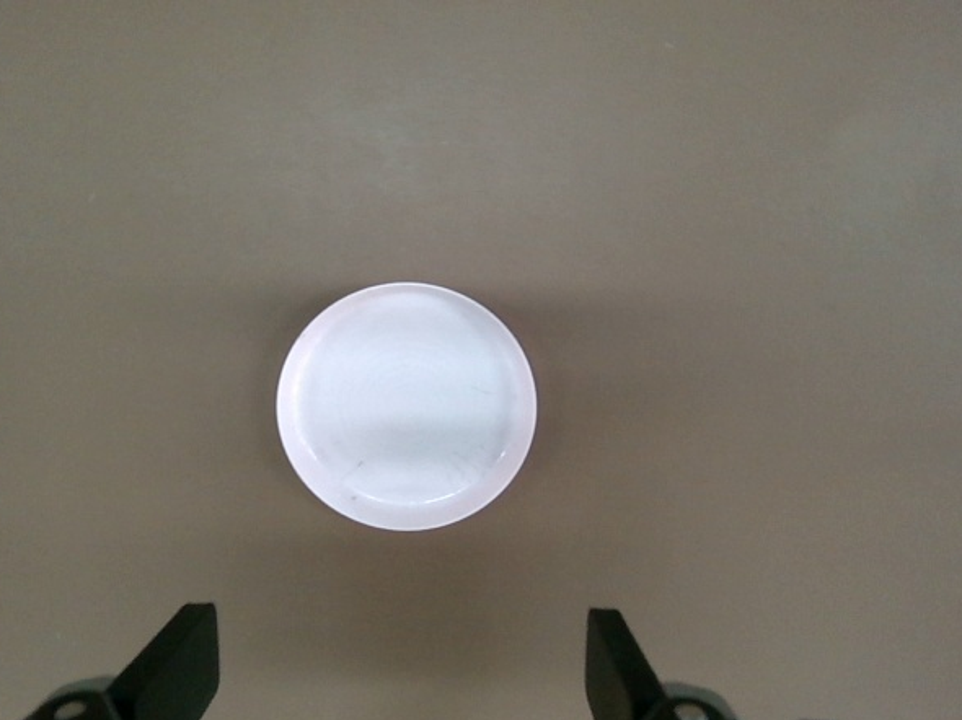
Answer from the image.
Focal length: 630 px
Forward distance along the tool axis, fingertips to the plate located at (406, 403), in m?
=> 0.31 meters more.
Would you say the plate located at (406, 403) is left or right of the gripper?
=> Should be left.
